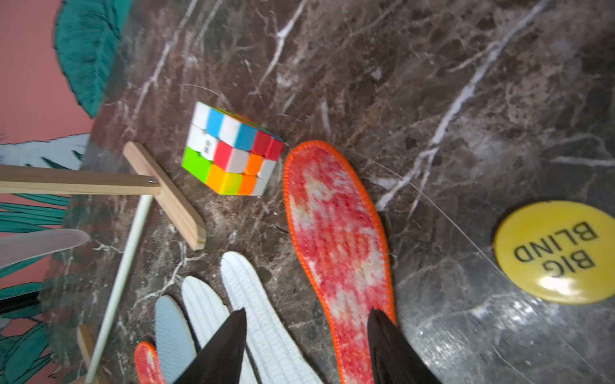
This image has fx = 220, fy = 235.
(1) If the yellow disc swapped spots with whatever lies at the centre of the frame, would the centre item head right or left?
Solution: right
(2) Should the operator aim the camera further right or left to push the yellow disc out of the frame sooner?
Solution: left
